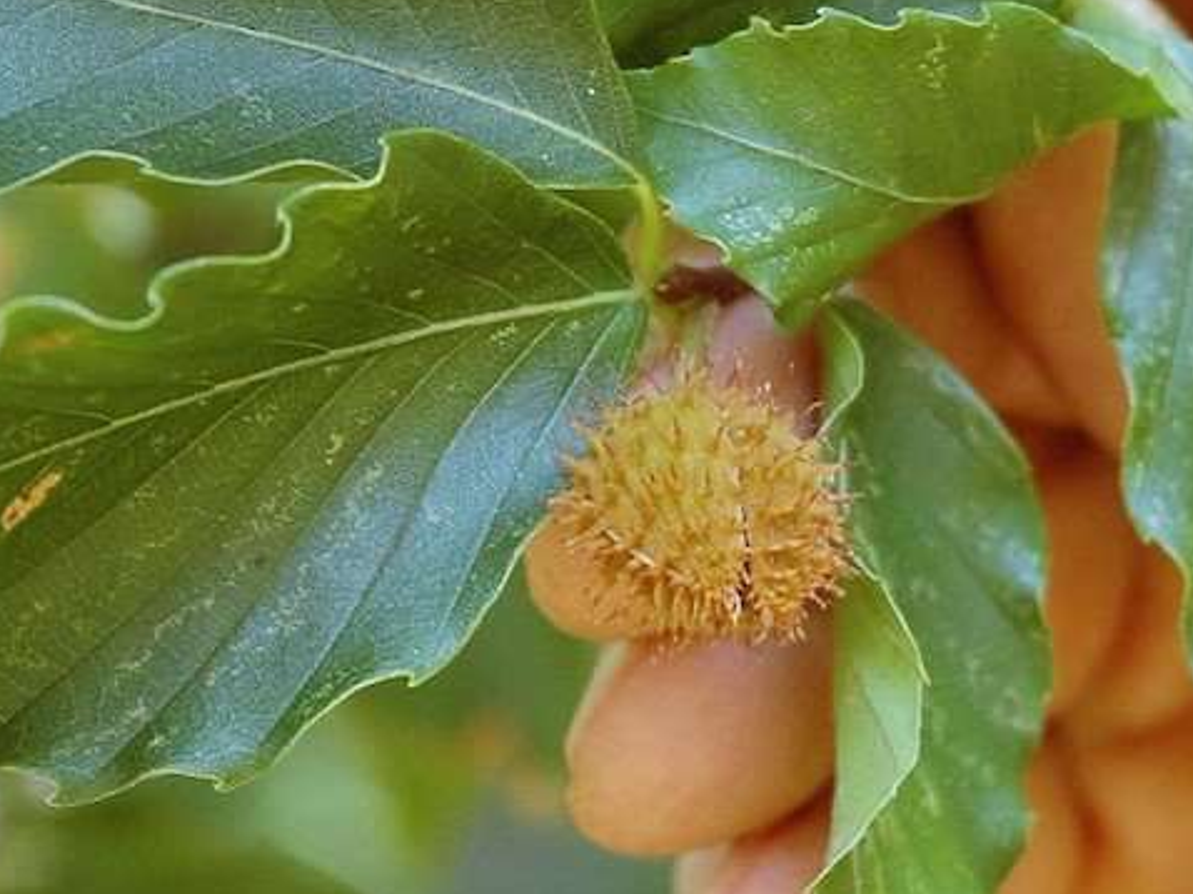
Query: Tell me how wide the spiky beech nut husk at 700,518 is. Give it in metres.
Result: approximately 0.02 metres
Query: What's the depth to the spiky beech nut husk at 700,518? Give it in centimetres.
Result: approximately 38 centimetres
